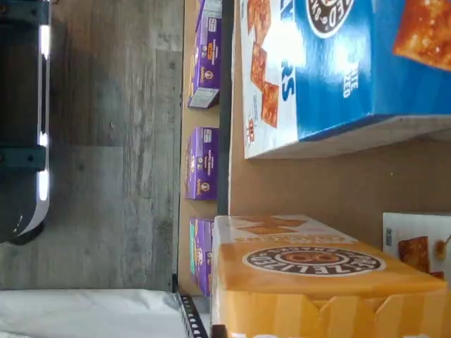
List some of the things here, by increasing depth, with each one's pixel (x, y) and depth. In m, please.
1. blue cracker box: [321, 78]; 0.195 m
2. purple box: [201, 151]; 0.803 m
3. purple box: [203, 228]; 0.807 m
4. purple box: [204, 84]; 0.812 m
5. blue cracker box: [192, 243]; 0.931 m

